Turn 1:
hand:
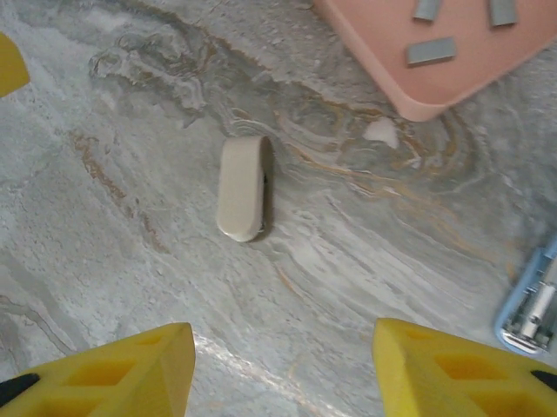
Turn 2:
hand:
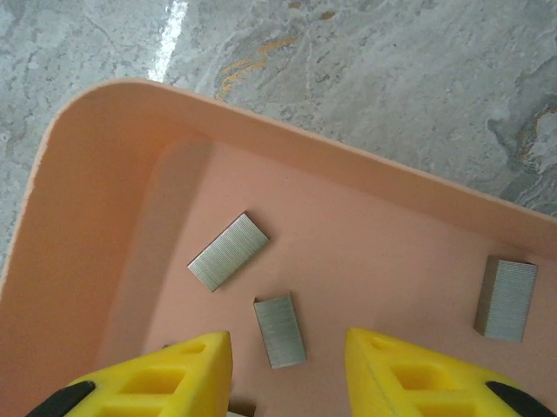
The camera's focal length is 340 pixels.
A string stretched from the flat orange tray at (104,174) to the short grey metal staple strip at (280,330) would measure 2.9 inches.
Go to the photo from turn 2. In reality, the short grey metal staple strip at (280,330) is 0.5 inches wide.
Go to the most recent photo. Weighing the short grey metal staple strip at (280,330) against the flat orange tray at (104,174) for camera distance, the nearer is the flat orange tray.
